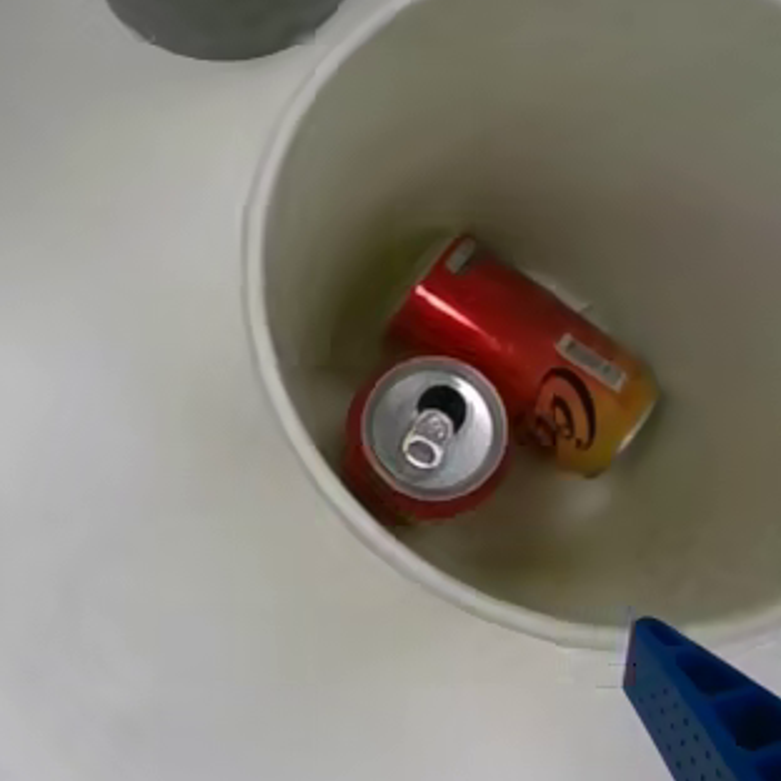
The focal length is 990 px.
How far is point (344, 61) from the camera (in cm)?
29.4
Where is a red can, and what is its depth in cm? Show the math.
Pixel: (499, 416)
Edges: (346, 439), (509, 439)
Size in the image = 509 − 346 = 163 px
True size ≈ 6.0 cm
Depth = focal length × true size / size in the image = 990 × 6.0 / 163 = 36.4 cm
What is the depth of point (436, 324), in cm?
42.9
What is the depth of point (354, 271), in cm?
43.4
